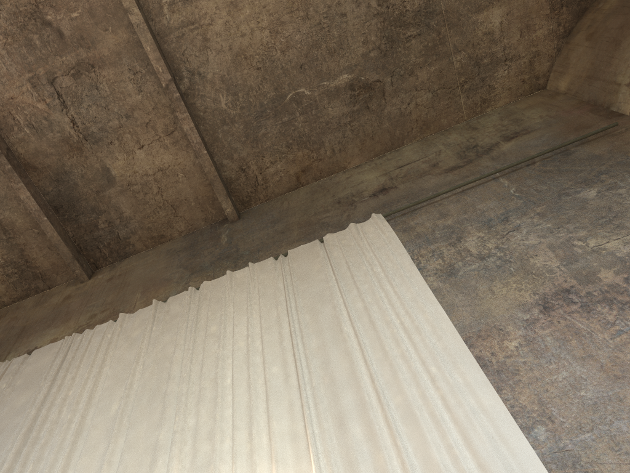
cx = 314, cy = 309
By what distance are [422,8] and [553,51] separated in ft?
8.57

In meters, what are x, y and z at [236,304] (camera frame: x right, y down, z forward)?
(-1.05, -0.07, 7.21)

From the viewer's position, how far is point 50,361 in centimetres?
787

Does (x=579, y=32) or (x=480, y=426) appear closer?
(x=480, y=426)

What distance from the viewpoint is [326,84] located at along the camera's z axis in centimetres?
967

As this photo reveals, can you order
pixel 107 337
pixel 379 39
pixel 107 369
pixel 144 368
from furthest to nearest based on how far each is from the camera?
1. pixel 379 39
2. pixel 107 337
3. pixel 107 369
4. pixel 144 368

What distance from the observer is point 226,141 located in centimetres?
995

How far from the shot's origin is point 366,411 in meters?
4.75

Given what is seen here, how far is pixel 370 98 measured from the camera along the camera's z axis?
988cm

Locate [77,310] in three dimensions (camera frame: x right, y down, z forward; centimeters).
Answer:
(-418, 2, 954)

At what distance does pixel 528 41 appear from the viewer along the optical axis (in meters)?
9.72

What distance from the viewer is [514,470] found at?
12.5ft

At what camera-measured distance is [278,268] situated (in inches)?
307

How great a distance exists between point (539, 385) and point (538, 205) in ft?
10.5

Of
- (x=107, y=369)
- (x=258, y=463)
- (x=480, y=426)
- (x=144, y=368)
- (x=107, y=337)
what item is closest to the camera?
(x=480, y=426)

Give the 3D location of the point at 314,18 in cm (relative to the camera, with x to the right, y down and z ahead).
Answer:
(-2, -490, 911)

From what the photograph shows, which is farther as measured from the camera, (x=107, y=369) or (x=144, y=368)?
(x=107, y=369)

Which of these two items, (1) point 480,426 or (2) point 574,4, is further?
(2) point 574,4

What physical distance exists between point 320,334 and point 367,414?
57.5 inches

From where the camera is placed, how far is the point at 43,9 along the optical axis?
8579 millimetres

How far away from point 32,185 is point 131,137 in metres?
2.03

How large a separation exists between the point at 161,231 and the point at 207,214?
0.99 meters

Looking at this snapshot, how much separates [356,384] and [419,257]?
244 centimetres
